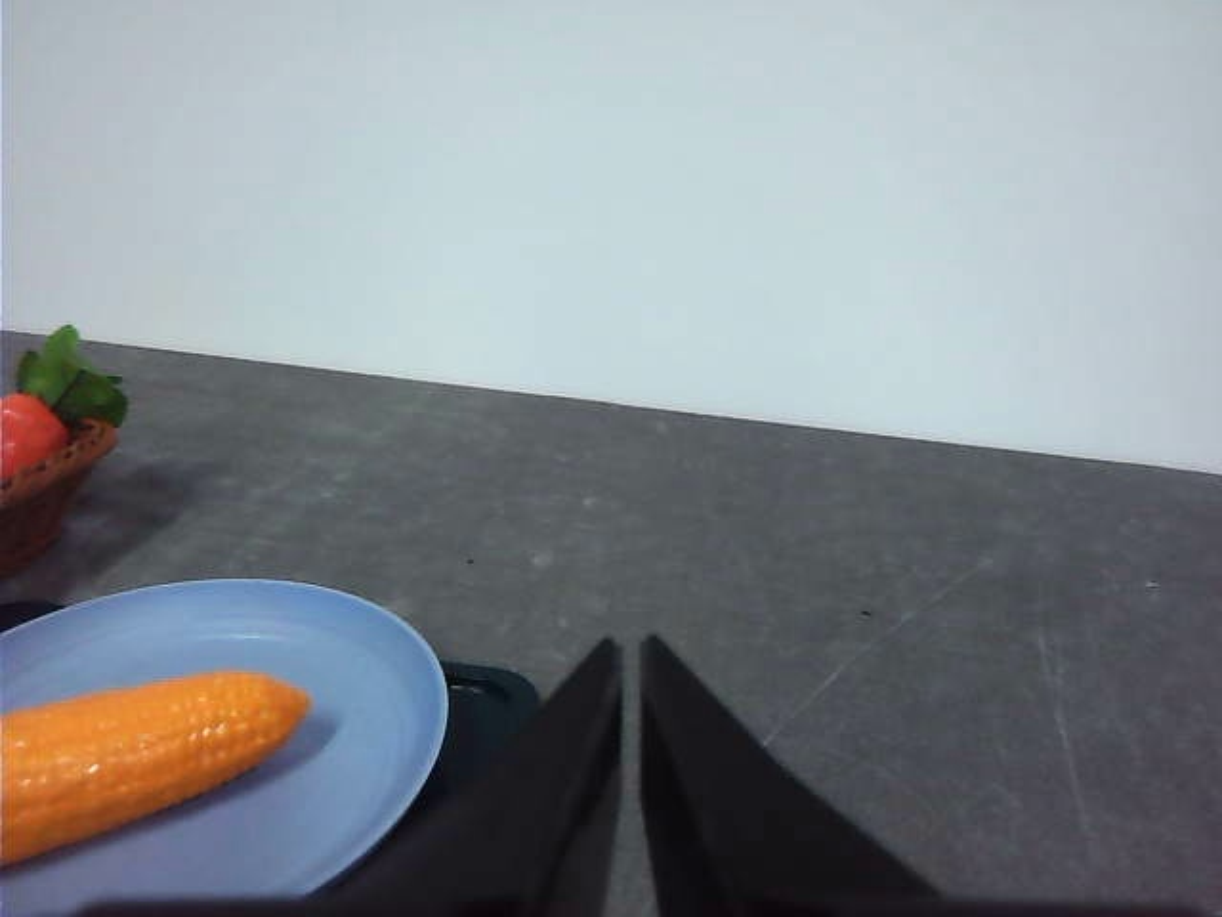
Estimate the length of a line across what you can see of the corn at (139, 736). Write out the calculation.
Real size ≈ 4.3 cm
Endpoints: (124, 688), (163, 806)
Size in the image = √((163 - 124)² + (806 - 688)²) = 124 px
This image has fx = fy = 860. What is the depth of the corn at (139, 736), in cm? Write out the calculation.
Depth = focal length × real size / size in the image = 860 × 4.3 / 124 = 29.8 cm
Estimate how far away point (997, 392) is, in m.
0.713
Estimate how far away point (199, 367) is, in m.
0.761
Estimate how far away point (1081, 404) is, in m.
0.708
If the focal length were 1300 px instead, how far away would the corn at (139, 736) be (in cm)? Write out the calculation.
Depth = focal length × real size / size in the image = 1300 × 4.3 / 124 = 45.1 cm
